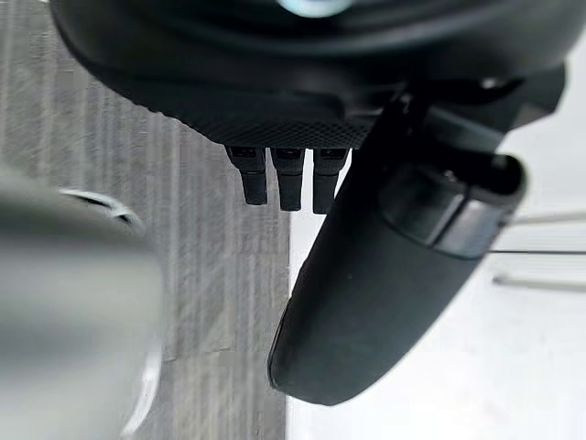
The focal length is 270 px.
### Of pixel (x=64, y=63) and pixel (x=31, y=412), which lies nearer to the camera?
Pixel (x=31, y=412)

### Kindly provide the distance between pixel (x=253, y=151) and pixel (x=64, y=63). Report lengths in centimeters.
71.2 cm

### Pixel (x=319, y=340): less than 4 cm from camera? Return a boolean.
False

